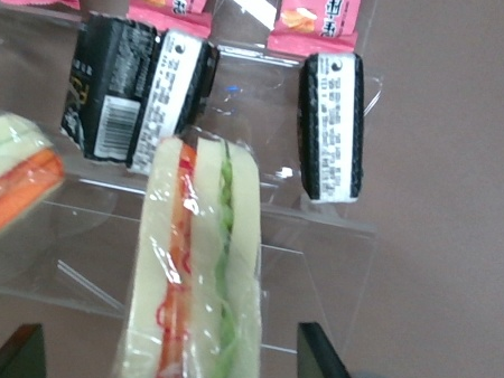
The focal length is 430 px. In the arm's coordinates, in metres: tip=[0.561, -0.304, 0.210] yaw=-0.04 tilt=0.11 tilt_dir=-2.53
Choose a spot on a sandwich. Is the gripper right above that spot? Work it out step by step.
Sandwich: pixel (192, 302)
Spot straight below the gripper: (175, 325)
Error right in the image ≈ 0.005 m
Error up in the image ≈ 0.004 m
Image right, in the arm's axes = (cos(yaw), sin(yaw)) = (cos(-0.04), sin(-0.04)) = (0.999, -0.040)
Image up, in the arm's axes = (-sin(yaw), cos(yaw)) = (0.040, 0.999)
Move = error right × image right + error up × image up = 0.005 × (0.999, -0.040) + 0.004 × (0.040, 0.999) = (0.005, 0.004) m
New position = tip + move = (0.561, -0.304) + (0.005, 0.004) = (0.566, -0.300) m
Distance to move = √(0.005² + 0.004²) = 0.006 m
Lined up (within 0.02 m)? 0.006 < 0.02, so yes
